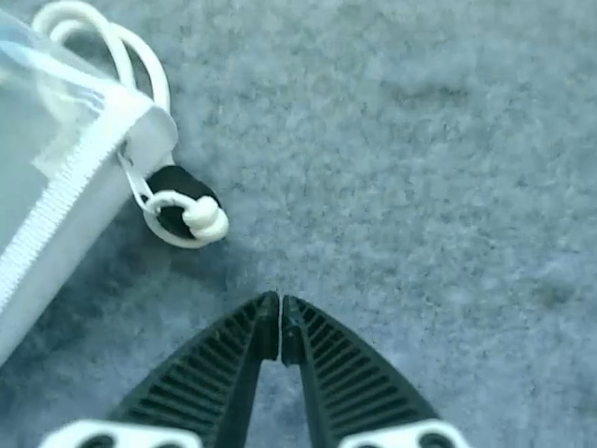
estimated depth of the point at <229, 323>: 11.2 centimetres.
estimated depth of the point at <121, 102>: 12.1 centimetres.
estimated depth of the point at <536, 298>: 14.5 centimetres.
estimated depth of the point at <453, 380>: 14.0 centimetres.
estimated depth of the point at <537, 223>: 15.1 centimetres.
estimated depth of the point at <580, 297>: 14.5 centimetres.
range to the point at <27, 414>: 14.1 centimetres.
